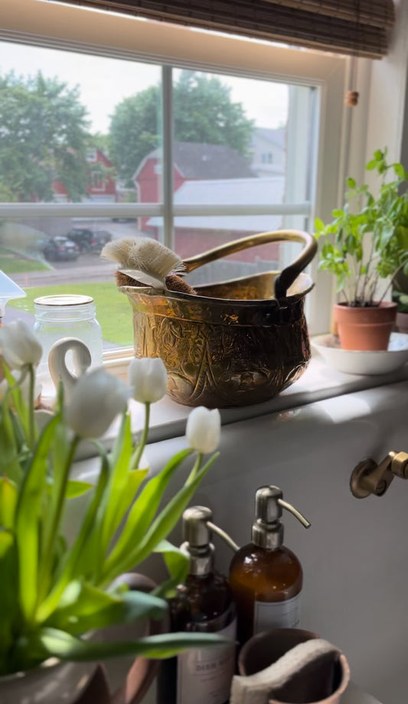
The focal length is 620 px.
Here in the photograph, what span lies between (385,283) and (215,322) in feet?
1.83

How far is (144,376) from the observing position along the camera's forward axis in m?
0.46

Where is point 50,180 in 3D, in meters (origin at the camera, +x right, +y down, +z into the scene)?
(-0.21, -0.23, 0.83)

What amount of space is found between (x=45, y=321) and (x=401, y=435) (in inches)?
19.9

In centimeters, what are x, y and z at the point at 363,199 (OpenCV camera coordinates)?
(30, -29, 116)

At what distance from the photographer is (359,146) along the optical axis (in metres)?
1.14

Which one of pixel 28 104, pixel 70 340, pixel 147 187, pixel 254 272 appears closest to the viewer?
pixel 70 340

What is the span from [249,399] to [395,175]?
22.8 inches

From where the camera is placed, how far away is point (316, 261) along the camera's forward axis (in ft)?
3.83

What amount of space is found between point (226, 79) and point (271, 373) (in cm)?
52

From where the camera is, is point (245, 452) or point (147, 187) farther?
point (147, 187)

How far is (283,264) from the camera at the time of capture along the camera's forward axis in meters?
1.15

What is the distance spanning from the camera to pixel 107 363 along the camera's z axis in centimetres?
91

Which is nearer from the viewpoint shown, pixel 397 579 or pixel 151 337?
pixel 151 337

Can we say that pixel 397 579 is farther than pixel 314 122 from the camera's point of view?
No

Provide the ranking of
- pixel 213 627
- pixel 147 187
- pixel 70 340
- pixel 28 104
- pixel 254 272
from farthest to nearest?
pixel 254 272 → pixel 147 187 → pixel 28 104 → pixel 70 340 → pixel 213 627

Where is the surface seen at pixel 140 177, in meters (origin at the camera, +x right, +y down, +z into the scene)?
(-0.09, -0.26, 0.92)

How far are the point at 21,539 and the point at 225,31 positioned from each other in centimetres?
75

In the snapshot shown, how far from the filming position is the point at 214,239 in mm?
1026

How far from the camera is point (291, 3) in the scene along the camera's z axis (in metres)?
0.90

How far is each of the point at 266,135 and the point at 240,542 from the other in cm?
69

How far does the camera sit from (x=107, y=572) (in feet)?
1.39

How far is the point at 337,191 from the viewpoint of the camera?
3.78ft
